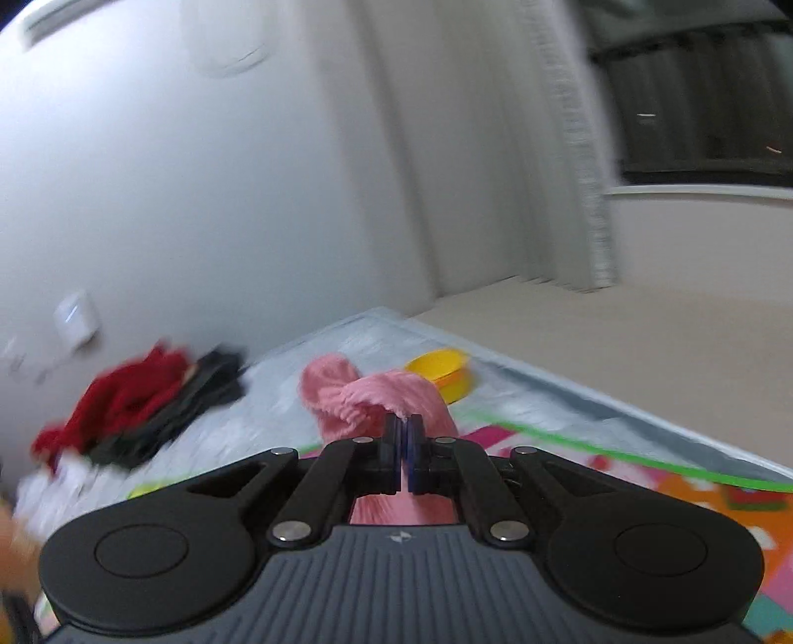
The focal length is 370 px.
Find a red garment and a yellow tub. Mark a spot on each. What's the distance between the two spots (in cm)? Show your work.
Red garment: at (122, 399), depth ≈ 79.5 cm
Yellow tub: at (444, 367), depth ≈ 63.0 cm
Difference across the image ≈ 84.8 cm
Depth difference = 79.5 - 63.0 = 16.5 cm
Straight-line distance = sqrt(difference across the image^2 + depth difference^2) = sqrt(84.8^2 + 16.5^2) = 86.4 cm
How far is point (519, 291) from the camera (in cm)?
141.5
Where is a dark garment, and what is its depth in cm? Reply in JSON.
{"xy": [216, 383], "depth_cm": 93.6}
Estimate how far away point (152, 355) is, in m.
0.877
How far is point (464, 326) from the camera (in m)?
1.225
